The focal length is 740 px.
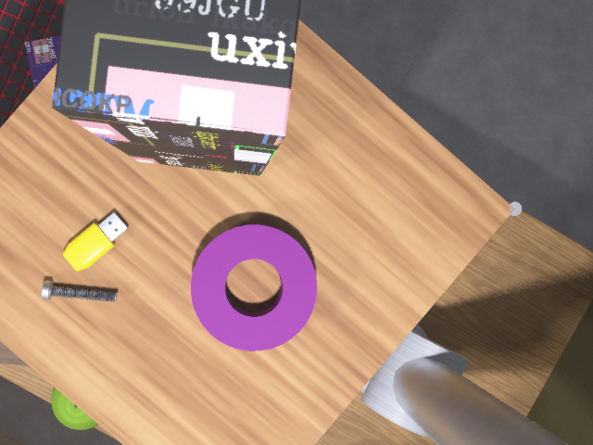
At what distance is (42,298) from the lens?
0.406 metres

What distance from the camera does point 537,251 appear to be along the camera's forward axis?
96.5 centimetres

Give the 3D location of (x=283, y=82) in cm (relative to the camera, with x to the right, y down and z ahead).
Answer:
(-0.4, -4.2, 22.1)

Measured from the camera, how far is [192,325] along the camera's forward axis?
42.2cm

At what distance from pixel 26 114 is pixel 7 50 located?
0.537 metres

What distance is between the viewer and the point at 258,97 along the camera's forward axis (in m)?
0.220

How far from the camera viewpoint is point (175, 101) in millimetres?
218

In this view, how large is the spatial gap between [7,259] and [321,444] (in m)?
0.622

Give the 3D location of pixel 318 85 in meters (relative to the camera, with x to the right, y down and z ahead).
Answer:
(0.013, -0.079, 0.428)

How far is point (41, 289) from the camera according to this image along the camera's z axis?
16.32 inches

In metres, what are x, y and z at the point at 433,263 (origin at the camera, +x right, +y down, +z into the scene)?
(0.080, 0.024, 0.434)

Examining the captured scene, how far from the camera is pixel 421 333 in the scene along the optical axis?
0.916 meters

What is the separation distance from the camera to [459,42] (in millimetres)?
1690

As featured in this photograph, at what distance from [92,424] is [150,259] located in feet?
1.695

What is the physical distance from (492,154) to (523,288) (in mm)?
788

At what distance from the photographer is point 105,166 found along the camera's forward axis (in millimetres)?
417
